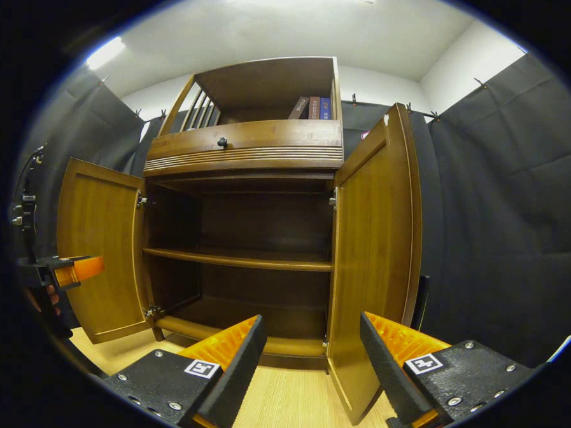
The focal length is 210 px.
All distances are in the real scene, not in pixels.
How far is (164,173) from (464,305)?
1.369 metres

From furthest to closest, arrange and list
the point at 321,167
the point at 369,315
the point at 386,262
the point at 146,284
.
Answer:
the point at 146,284 → the point at 321,167 → the point at 386,262 → the point at 369,315

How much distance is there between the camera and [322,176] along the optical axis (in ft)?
1.509

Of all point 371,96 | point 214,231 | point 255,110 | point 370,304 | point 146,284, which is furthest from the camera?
point 371,96

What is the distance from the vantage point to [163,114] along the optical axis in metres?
1.194

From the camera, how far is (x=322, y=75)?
0.646 meters

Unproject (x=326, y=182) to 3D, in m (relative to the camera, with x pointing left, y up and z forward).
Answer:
(-0.103, 0.093, 0.509)

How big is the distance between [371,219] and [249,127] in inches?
16.68

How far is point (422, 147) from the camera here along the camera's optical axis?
0.948 metres

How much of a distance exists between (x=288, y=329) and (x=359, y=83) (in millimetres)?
2341

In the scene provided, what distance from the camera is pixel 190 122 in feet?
2.477

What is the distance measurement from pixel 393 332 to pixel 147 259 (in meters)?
0.670

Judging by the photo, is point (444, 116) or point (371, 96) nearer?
point (444, 116)

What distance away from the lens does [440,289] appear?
799 millimetres

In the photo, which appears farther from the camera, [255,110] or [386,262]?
[255,110]

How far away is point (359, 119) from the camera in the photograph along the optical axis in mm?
1051

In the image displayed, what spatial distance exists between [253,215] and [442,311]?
113.6 centimetres

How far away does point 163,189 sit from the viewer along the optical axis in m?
0.610

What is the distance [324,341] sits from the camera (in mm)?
415

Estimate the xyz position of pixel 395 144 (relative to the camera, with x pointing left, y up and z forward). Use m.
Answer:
(-0.104, 0.078, 0.165)

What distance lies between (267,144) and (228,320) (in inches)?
25.55

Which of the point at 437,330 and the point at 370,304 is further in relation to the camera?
the point at 437,330

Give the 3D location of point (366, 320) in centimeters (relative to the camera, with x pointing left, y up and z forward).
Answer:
(-5.6, -8.6, 11.8)
